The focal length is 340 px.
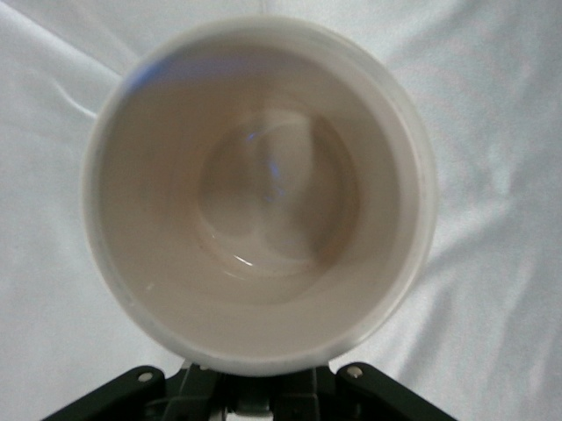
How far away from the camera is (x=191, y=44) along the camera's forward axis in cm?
9.7

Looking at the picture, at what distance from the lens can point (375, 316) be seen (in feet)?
0.325

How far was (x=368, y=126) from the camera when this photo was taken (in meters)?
0.132

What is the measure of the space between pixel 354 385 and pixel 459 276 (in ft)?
0.458

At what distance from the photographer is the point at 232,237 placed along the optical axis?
164 millimetres

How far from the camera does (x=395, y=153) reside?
0.443ft

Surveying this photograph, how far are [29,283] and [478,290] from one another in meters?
0.267

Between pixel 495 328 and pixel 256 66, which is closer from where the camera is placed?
pixel 256 66

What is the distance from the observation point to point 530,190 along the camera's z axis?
213 millimetres

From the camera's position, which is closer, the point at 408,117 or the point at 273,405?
the point at 273,405

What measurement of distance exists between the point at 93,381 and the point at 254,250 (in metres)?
0.128

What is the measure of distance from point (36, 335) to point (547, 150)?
1.074 feet

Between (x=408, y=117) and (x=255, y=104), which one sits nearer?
(x=255, y=104)

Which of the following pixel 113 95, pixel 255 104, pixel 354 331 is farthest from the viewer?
pixel 113 95

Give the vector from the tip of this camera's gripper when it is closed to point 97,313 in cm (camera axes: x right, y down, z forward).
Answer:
(-9.6, -0.1, 3.0)

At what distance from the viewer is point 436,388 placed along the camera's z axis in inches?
8.31

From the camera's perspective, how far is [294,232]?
0.164 metres

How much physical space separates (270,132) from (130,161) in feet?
0.235

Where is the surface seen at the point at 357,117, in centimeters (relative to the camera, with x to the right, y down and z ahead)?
(2.9, -3.6, 13.1)

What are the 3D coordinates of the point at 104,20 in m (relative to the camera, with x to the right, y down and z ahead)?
(-0.100, -0.107, 0.188)

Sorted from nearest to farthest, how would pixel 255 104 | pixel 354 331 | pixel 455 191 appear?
1. pixel 354 331
2. pixel 255 104
3. pixel 455 191

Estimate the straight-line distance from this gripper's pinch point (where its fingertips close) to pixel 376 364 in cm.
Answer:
8.8

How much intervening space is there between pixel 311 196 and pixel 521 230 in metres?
0.147

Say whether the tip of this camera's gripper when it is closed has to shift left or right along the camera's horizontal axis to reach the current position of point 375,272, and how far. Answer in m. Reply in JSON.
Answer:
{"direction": "right", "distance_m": 0.044}

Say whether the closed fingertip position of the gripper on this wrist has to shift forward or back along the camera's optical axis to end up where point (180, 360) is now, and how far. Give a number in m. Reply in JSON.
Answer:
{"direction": "forward", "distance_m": 0.035}

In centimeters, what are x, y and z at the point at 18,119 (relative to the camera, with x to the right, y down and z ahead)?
(-14.7, -5.1, 18.7)

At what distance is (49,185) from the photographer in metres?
0.190
